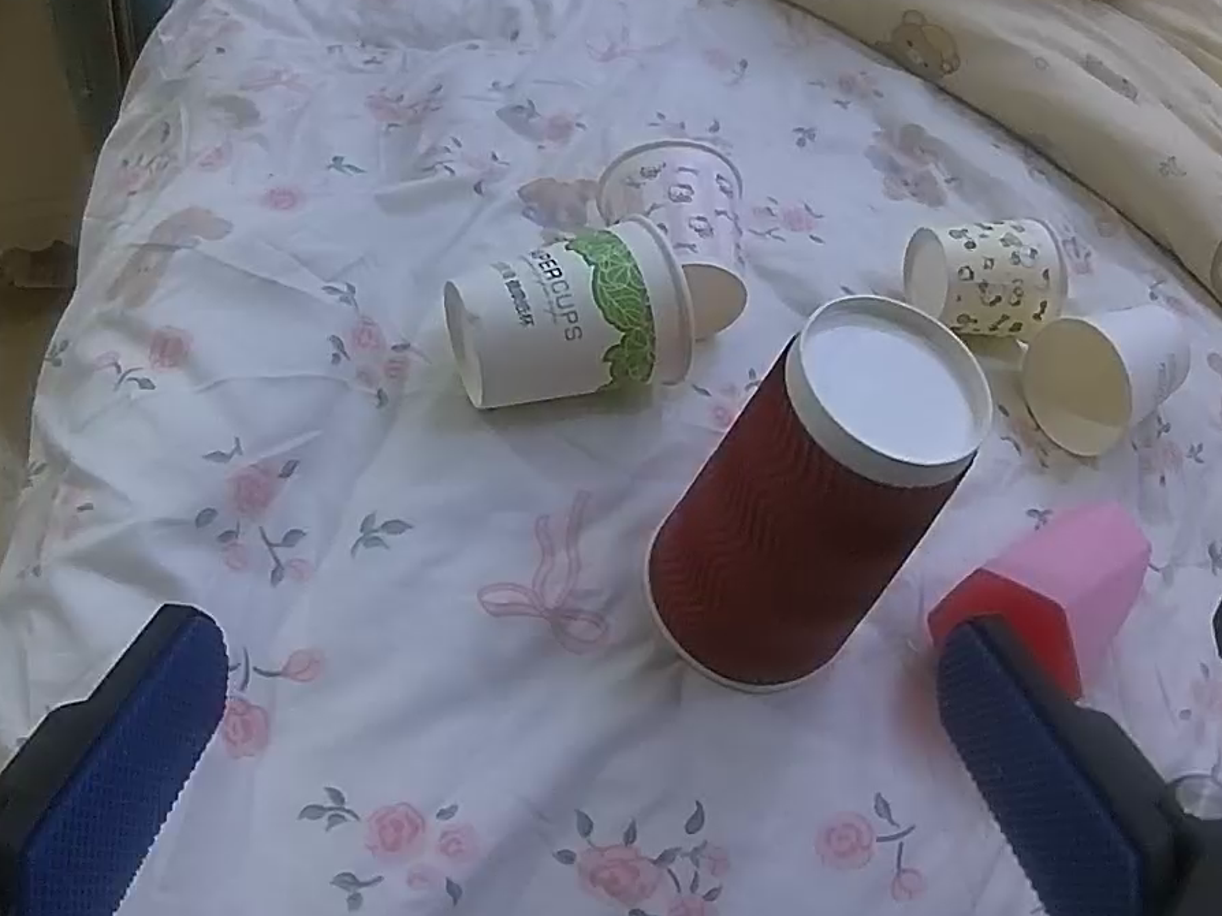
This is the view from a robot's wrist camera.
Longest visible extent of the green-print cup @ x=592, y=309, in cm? 9.0cm
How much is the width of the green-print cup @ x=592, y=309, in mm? 59mm
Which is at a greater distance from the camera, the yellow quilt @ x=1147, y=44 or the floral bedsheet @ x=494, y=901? The yellow quilt
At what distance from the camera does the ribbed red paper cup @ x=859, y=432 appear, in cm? 19.9cm
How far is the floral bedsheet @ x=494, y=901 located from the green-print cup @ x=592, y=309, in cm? 20.5cm
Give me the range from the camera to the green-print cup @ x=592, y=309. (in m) 0.309m
